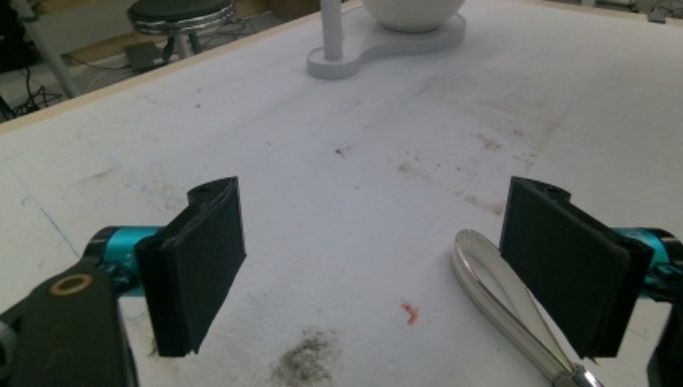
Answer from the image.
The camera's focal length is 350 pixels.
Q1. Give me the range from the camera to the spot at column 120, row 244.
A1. It's roughly 77 mm from the lens.

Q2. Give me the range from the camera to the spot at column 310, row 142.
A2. It's roughly 278 mm from the lens.

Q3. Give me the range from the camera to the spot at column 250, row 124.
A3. It's roughly 300 mm from the lens.

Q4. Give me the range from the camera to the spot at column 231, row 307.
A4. It's roughly 172 mm from the lens.

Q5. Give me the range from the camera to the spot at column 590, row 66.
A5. It's roughly 371 mm from the lens.

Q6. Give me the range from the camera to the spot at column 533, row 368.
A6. It's roughly 147 mm from the lens.

